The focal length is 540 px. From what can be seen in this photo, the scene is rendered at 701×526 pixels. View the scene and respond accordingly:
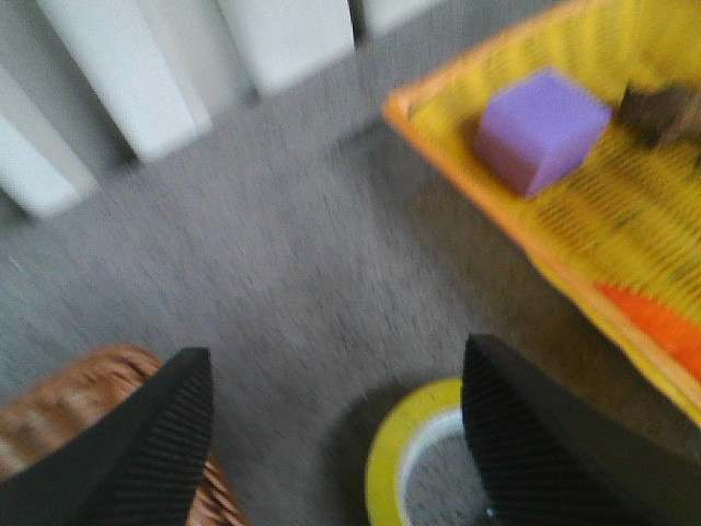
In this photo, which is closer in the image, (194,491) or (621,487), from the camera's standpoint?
(621,487)

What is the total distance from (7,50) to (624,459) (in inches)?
18.18

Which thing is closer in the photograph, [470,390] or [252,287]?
[470,390]

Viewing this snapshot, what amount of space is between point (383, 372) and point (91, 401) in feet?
0.57

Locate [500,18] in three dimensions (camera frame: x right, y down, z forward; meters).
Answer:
(0.147, -0.218, 0.535)

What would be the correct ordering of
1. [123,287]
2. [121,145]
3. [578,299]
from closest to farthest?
1. [578,299]
2. [123,287]
3. [121,145]

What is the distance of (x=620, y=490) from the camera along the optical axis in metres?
0.06

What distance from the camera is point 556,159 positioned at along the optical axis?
1.211 feet

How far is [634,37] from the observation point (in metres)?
0.45

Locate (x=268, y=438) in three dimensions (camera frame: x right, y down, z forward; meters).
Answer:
(-0.050, 0.121, 0.326)

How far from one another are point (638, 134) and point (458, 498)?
0.982 ft

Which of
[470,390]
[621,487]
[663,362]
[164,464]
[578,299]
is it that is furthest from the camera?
[578,299]

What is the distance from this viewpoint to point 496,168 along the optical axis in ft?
1.35

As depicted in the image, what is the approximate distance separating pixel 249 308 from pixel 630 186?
28.8 cm

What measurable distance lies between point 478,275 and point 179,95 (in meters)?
0.29

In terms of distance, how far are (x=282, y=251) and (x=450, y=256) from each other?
0.13 metres

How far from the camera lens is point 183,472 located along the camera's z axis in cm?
9.3

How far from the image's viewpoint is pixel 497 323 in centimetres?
35.9

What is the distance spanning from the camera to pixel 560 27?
41.2cm

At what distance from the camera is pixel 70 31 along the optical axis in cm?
39.0

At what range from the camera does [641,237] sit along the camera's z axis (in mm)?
369

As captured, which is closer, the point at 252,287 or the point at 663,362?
the point at 663,362

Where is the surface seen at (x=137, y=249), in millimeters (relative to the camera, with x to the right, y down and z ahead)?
(-168, 8, 423)
